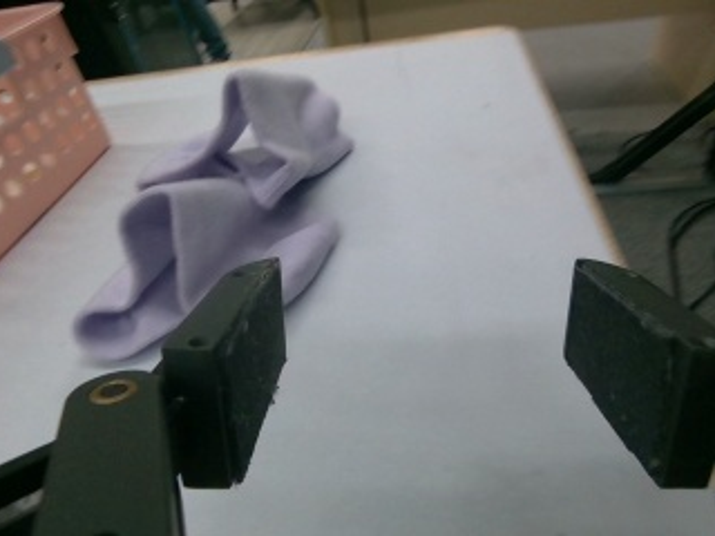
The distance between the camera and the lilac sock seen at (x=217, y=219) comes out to 8.0 inches.
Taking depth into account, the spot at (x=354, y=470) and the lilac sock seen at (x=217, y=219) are 4.6 inches apart.
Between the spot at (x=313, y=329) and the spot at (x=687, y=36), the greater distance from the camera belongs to the spot at (x=687, y=36).
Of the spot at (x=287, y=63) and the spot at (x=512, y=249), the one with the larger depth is the spot at (x=287, y=63).
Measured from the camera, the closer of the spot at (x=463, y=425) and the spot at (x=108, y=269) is the spot at (x=463, y=425).
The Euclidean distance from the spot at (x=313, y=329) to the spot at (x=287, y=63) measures 11.4 inches.
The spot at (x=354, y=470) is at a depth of 5.4 inches.
